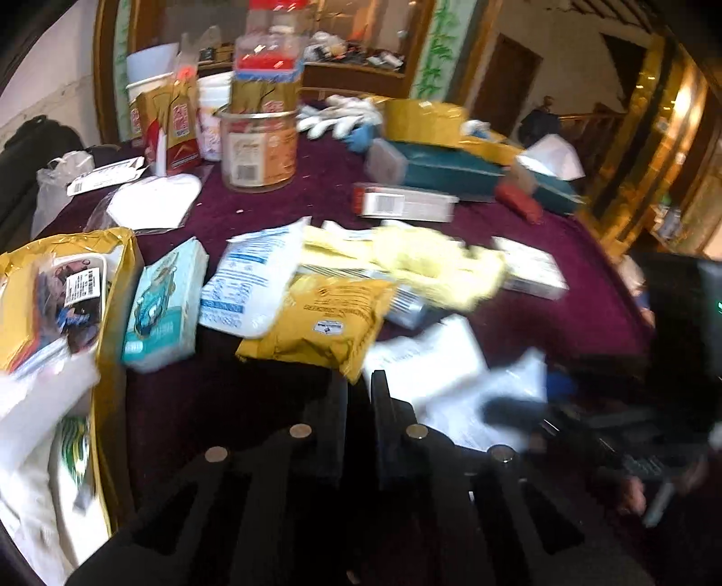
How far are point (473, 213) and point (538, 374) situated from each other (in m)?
0.21

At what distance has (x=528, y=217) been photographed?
32.6 centimetres

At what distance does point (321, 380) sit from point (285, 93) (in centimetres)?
22.9

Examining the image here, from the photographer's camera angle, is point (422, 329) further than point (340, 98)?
No

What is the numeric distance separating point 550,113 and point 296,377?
3339 millimetres

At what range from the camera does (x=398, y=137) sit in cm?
26.2

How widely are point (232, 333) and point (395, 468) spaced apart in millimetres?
109

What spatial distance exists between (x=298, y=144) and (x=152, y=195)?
20.8 centimetres

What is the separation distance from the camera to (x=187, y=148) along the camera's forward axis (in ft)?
0.76

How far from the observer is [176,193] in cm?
22.1

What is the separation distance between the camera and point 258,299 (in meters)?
0.14

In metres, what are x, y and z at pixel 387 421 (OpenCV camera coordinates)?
(0.009, 0.038, 0.083)

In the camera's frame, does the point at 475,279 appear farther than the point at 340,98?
No

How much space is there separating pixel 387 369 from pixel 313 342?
0.05 metres

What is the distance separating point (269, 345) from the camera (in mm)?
136

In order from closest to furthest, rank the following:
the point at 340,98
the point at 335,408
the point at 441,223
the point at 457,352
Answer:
the point at 335,408 < the point at 457,352 < the point at 441,223 < the point at 340,98

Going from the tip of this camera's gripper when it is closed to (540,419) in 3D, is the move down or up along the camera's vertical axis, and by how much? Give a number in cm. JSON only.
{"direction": "down", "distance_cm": 2.2}

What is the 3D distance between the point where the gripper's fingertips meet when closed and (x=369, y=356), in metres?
0.02

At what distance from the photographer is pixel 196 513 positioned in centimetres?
4.1

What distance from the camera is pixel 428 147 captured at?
264 mm

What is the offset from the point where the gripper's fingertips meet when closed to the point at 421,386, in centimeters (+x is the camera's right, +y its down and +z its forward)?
(3.5, 1.1, 1.6)

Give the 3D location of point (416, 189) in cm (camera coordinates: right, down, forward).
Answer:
(5.5, -10.9, 24.3)

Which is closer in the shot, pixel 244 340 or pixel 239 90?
pixel 244 340

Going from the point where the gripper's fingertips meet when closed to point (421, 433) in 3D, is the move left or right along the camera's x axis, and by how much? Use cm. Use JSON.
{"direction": "right", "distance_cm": 1.9}

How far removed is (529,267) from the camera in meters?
0.22

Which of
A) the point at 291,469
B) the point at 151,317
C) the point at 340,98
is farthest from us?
the point at 340,98

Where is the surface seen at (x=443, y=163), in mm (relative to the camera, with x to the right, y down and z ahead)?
(86, -143, 248)
